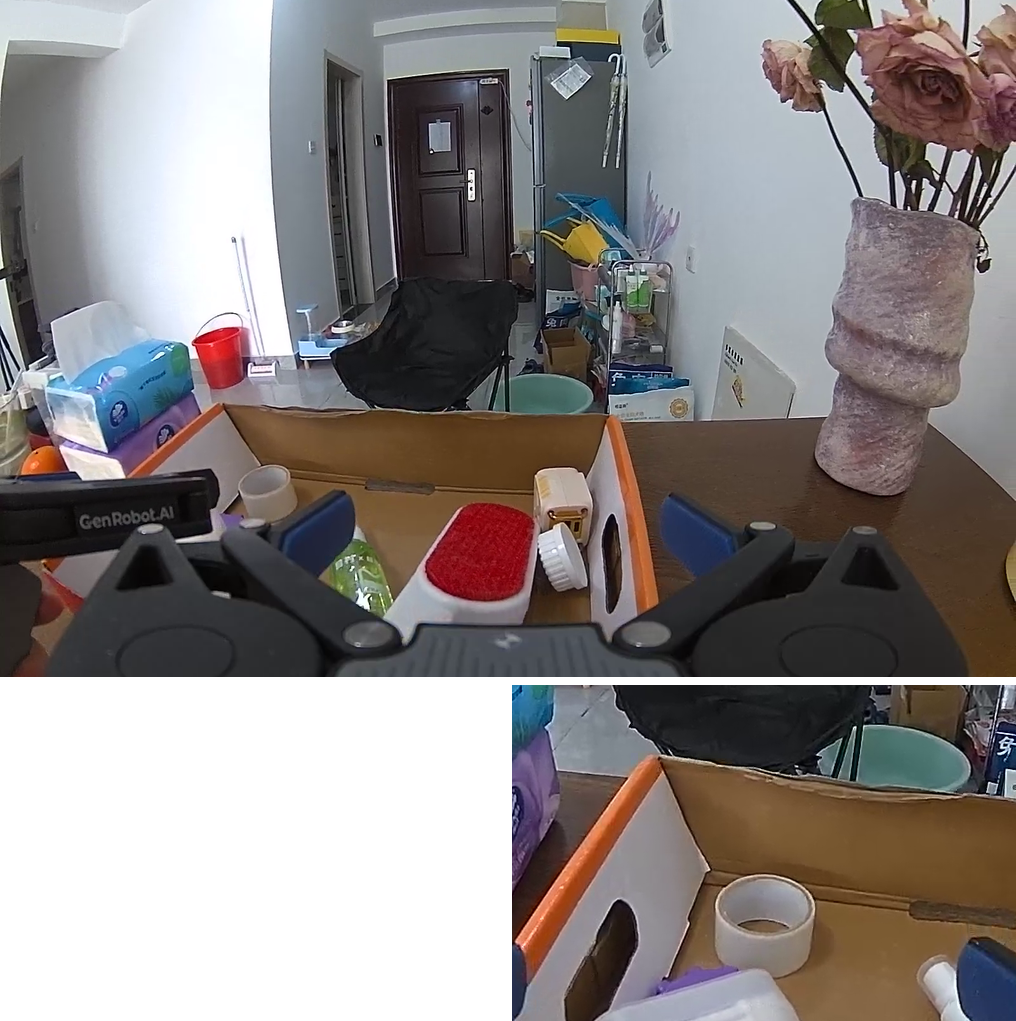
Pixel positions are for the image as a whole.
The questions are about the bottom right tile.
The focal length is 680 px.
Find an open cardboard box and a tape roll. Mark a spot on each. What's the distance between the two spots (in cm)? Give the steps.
Open cardboard box: pixel (973, 825), depth ~ 30.1 cm
Tape roll: pixel (764, 911), depth ~ 30.6 cm
Offset in the image plane ~ 10.4 cm
Depth offset = 30.6 - 30.1 = 0.5 cm
Distance = sqrt(offset in the image plane**2 + depth offset**2) = sqrt(10.4**2 + 0.5**2) = 10.4 cm
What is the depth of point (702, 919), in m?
0.315
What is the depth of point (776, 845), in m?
0.324
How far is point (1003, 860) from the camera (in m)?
0.306
